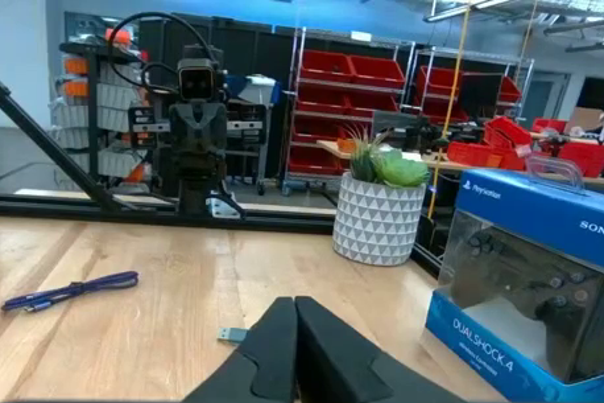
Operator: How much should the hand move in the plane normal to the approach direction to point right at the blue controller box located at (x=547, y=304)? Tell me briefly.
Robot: Shift 23.7 cm to the right and 11.6 cm down.
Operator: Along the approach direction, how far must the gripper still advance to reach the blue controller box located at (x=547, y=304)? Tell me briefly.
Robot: About 21.3 cm.
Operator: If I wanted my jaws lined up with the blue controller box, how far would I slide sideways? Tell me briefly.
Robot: For the blue controller box: 23.7 cm to the right.
